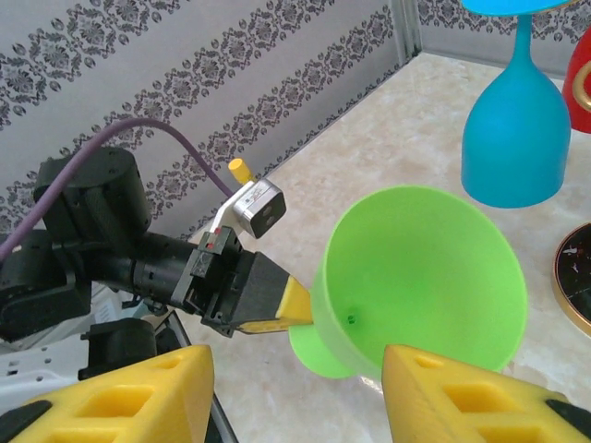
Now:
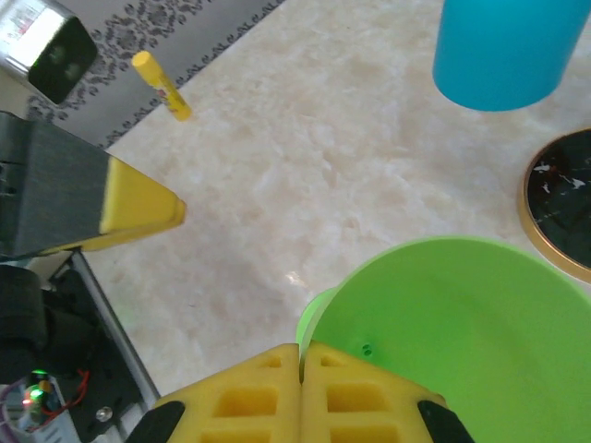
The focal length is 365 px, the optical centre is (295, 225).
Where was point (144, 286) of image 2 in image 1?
[227, 344]
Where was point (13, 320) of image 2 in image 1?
moved
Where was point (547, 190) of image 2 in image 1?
[576, 270]
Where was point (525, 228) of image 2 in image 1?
[560, 303]
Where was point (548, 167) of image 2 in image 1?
[576, 250]
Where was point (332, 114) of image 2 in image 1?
hidden
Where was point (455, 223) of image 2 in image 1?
hidden
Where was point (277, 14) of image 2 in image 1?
[339, 124]
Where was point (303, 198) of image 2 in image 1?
hidden
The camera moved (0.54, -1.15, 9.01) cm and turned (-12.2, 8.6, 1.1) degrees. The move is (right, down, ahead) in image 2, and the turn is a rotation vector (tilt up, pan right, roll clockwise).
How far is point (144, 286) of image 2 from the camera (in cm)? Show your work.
Same point in image 1: (227, 344)
Lens distortion: small
With the camera's turn undone = (227, 344) rotated by (12.2, -8.6, -1.1) degrees = (174, 267)
Disparity in x = 174 - 144 = 30 px
Pixels from centre = 174 - 295 = -121 px
Depth = (focal length × move right - pixels from centre × move ahead) / disparity = (365 × 0.54 - (-121) × 9.01) / 30 = (197.1 - (-1090.21)) / 30 = 1287.31 / 30 = 42.9 cm
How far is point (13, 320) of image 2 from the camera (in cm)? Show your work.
Same point in image 1: it moved, so can't triangulate
Depth by eye ≈ 29.5 cm
